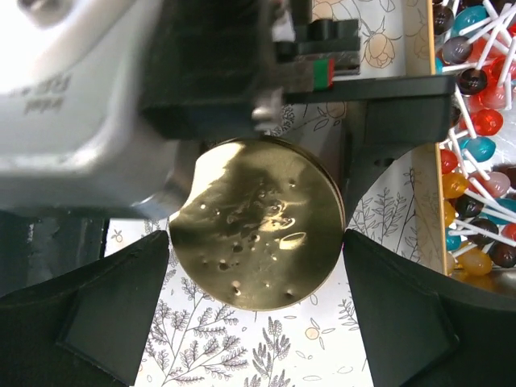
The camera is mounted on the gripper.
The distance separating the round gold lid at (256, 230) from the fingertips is 0.7 cm.
